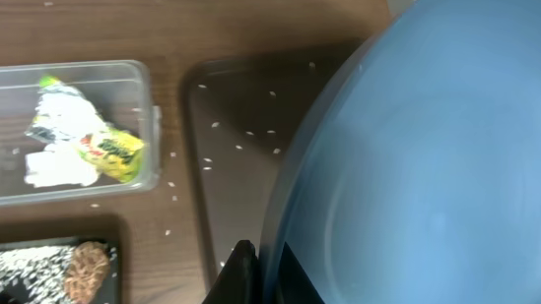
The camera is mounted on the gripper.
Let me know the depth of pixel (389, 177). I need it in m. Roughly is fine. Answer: 0.13 m.
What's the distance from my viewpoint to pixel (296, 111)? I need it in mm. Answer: 422 mm.
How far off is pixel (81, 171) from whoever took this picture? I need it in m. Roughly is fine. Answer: 0.35 m.
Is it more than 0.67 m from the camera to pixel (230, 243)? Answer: No.
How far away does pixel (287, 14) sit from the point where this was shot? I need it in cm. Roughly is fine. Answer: 46 cm.
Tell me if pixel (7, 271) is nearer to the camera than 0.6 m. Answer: Yes.
